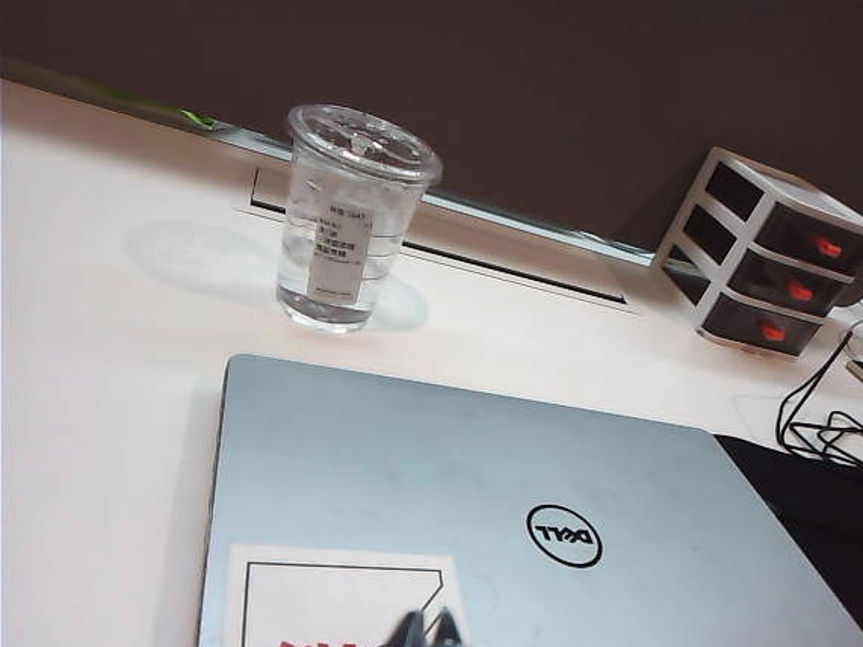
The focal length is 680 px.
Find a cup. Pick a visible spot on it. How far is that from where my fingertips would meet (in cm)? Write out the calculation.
Where the fingertips would meet: pixel (429, 639), depth ≈ 9.5 cm
Cup: pixel (360, 177), depth ≈ 38.7 cm
Ahead = object depth - fingertip depth = 38.7 - 9.5 = 29.2 cm
Right of the fingertips ≈ -6.7 cm
Down from the fingertips ≈ -14.3 cm
Distance = √(ahead² + right² + down²) = √(29.2² + (-6.7)² + (-14.3)²) = 33.2 cm
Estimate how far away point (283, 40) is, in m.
0.612
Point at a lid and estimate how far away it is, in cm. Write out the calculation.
Pixel: (357, 139)
Edges: (291, 111), (440, 175)
Size in the image = √((440 - 291)² + (175 - 111)²) = 162 px
Real size ≈ 9.2 cm
Depth = focal length · real size / size in the image = 680 · 9.2 / 162 = 38.6 cm
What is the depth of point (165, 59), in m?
0.604
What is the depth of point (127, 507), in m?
0.278
